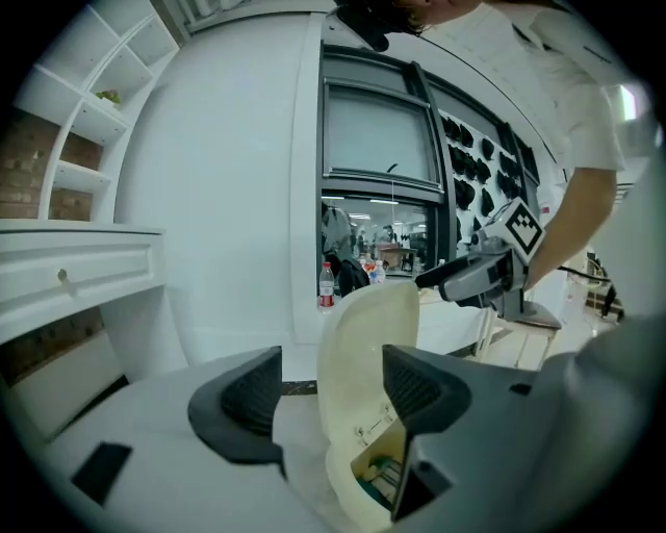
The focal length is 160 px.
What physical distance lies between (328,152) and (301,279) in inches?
29.36

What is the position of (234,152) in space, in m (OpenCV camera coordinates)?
(-0.381, -0.459, 0.473)

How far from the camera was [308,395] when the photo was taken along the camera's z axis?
623 millimetres

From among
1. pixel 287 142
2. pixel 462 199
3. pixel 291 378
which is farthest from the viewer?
pixel 462 199

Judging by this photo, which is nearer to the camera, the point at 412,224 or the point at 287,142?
the point at 287,142

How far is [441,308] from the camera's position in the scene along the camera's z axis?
0.744 meters

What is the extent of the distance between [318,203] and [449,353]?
1109 millimetres

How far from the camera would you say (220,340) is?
1.808ft

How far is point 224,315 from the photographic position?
0.544 metres

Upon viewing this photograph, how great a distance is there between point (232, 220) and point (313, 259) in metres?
0.339

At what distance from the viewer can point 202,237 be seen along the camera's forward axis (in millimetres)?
498

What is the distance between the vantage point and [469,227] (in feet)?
3.490

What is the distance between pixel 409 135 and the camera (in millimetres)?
889

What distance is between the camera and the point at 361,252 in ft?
3.413

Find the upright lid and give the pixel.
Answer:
(364,343)

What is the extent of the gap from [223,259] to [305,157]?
1.614 ft

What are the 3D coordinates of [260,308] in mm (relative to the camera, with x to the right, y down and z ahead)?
(-272, 151, 560)

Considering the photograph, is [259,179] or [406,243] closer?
[259,179]
